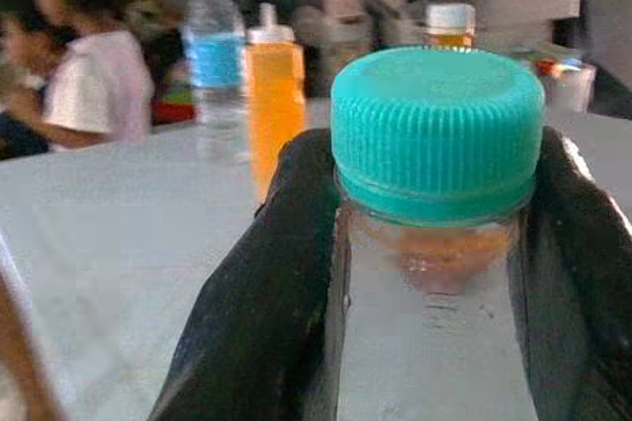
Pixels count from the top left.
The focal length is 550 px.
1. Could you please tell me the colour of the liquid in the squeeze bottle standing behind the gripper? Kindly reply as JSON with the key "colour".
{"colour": "orange"}
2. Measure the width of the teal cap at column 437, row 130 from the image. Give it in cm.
2.8 centimeters
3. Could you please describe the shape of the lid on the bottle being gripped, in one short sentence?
The lid is a short, round cylinder with a flat top and ridged sides.
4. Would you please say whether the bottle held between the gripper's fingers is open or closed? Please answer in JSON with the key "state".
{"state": "closed"}
